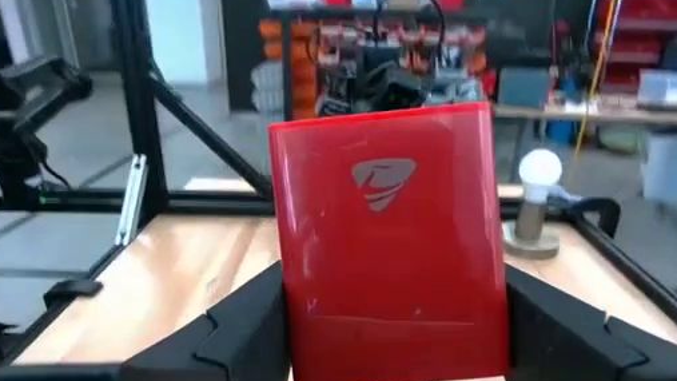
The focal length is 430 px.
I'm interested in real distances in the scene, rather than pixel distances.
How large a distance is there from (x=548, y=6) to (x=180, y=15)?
3.46 metres

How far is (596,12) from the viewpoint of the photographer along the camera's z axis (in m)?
3.71

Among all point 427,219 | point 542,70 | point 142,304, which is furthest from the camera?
point 542,70

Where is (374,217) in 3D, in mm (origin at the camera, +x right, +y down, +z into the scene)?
(7, 5, 82)

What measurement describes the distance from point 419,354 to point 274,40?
2599 mm

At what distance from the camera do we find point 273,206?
74.5 centimetres

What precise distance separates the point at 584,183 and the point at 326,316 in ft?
11.88

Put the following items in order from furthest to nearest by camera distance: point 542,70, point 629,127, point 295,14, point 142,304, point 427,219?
point 629,127 > point 295,14 > point 542,70 > point 142,304 > point 427,219

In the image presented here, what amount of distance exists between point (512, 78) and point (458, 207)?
88.88 inches

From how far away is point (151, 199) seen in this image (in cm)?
73.3

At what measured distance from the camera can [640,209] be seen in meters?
2.79

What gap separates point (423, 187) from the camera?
0.267 feet

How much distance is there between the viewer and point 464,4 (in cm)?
205.5

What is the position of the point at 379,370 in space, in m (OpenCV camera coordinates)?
(0.008, 0.035, 0.083)

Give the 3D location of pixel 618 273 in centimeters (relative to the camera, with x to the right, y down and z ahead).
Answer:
(39.1, 11.6, 58.7)

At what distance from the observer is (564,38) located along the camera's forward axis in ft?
11.96

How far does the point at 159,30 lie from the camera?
14.693ft

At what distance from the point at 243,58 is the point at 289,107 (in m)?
1.24

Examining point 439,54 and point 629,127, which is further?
point 629,127

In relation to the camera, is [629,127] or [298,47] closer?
[298,47]

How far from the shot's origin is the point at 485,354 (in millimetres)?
82

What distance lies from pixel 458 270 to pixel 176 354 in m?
0.05

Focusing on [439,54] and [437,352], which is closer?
[437,352]
